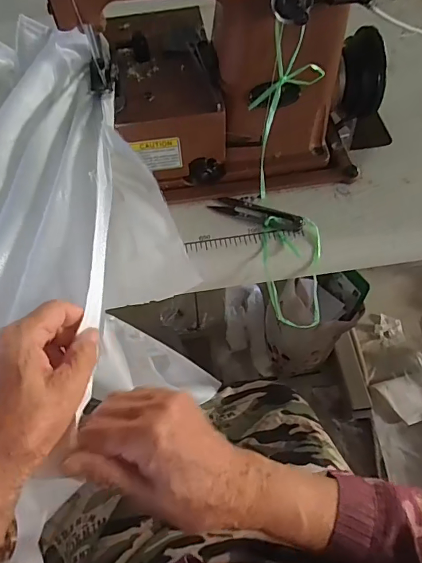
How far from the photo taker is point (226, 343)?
1122 mm

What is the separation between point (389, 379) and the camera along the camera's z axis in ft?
3.54

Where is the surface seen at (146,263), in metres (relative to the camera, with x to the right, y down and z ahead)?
(-0.060, -0.017, 0.401)

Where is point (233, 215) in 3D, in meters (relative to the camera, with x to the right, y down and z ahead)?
(0.024, -0.071, 0.466)

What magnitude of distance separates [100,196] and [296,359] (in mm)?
766

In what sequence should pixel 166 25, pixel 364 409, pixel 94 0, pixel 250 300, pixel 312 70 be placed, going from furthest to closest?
pixel 250 300 → pixel 364 409 → pixel 166 25 → pixel 312 70 → pixel 94 0

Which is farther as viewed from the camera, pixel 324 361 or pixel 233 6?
pixel 324 361

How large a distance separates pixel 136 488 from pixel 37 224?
220 millimetres

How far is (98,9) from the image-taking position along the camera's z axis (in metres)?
0.36

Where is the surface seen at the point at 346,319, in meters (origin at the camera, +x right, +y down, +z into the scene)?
(0.300, 0.083, 0.965)

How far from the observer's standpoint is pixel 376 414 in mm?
1047

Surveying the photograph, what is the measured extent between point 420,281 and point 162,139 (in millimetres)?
1056

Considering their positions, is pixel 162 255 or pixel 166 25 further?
pixel 166 25

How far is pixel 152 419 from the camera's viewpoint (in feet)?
0.90

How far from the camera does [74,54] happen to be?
1.439ft

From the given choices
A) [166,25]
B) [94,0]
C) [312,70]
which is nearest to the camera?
[94,0]

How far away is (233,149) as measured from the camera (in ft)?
1.52

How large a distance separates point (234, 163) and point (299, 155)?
7.9cm

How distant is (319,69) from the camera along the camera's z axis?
394 millimetres

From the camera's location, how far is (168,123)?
0.42m

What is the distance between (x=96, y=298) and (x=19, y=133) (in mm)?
187

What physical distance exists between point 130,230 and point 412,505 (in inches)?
12.65

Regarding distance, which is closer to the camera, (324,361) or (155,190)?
(155,190)
